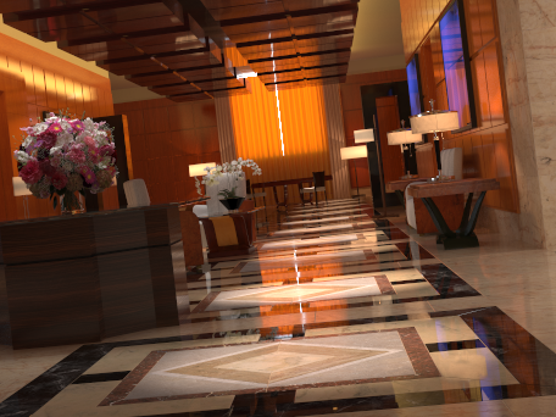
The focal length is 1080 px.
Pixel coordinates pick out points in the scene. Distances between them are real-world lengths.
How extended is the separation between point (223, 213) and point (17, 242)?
5864 millimetres

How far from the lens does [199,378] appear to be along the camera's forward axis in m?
4.65

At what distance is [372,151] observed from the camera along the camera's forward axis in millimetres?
22029

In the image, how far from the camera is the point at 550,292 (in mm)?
6323

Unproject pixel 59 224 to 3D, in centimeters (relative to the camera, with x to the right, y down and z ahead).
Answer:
(-125, 9, 611)

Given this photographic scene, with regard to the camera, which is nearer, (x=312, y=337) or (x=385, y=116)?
(x=312, y=337)

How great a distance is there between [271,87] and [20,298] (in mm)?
23317

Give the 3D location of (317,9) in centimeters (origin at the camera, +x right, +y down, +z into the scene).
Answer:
(61, -310, 1681)

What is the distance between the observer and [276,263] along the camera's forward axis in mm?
10439

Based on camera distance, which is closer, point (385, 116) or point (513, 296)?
point (513, 296)

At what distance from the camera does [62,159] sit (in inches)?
262

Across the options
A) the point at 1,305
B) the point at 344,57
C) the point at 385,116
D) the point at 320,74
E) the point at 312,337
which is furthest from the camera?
the point at 385,116

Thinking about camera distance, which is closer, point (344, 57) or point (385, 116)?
point (344, 57)

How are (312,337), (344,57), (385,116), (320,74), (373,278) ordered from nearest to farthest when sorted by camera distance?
(312,337) < (373,278) < (344,57) < (320,74) < (385,116)

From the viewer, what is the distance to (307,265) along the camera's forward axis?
9913 mm

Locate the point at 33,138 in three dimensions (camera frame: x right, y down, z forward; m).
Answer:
(-1.52, -0.44, 6.62)

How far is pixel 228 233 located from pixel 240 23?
5.63m

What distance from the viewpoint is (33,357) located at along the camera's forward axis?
577cm

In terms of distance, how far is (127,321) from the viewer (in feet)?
20.9

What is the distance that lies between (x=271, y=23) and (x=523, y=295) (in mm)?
11547

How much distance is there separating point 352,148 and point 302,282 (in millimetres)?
24293

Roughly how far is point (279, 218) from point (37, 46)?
5.90 m

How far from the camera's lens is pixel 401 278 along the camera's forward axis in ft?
25.9
